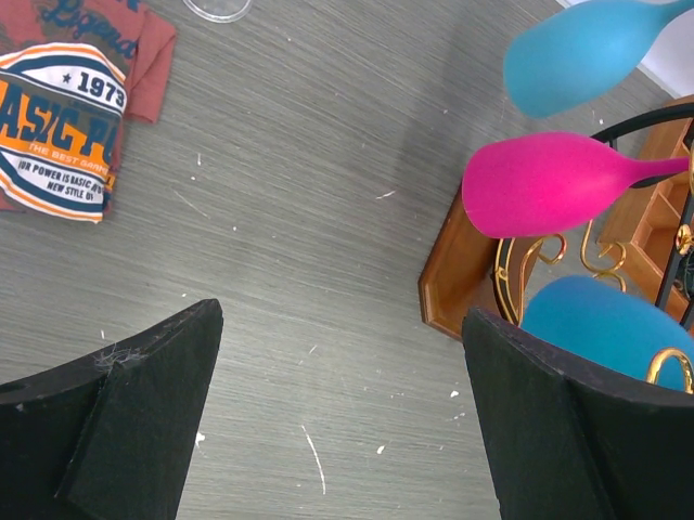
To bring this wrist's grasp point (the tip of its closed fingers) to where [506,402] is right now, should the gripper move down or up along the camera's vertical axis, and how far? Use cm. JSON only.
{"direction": "down", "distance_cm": 1.9}

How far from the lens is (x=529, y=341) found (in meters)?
0.107

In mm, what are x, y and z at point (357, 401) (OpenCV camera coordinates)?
(10, 144, 438)

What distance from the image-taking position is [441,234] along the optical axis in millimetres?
469

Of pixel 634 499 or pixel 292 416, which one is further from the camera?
pixel 292 416

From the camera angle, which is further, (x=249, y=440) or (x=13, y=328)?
(x=249, y=440)

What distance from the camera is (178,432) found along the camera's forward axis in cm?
11.2

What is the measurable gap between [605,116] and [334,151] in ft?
1.349

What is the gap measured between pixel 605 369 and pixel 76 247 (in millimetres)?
366

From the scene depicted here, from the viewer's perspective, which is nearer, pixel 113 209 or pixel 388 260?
pixel 113 209

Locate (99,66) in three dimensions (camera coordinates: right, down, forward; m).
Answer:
(-0.183, -0.144, 0.310)

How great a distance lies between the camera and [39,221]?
12.75 inches

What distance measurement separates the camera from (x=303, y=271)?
0.411m

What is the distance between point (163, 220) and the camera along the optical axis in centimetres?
35.9

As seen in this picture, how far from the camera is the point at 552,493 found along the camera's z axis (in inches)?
3.36

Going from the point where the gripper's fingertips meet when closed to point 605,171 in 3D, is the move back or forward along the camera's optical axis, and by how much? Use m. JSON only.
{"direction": "forward", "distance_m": 0.121}

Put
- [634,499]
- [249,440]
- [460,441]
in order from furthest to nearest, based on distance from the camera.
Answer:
[460,441] → [249,440] → [634,499]

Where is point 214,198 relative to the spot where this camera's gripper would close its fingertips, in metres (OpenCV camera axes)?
(-0.116, -0.073, 0.226)

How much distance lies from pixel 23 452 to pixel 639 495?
90 millimetres

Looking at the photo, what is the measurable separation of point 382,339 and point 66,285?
0.290 metres

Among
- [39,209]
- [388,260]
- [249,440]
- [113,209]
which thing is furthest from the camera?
[388,260]

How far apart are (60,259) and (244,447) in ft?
0.743

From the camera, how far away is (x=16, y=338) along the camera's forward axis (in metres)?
0.320

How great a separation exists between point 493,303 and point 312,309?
0.702ft

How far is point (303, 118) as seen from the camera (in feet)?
1.333

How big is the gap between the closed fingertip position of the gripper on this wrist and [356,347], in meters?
0.295

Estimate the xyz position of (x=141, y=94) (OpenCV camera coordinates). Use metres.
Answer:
(-0.167, -0.136, 0.342)
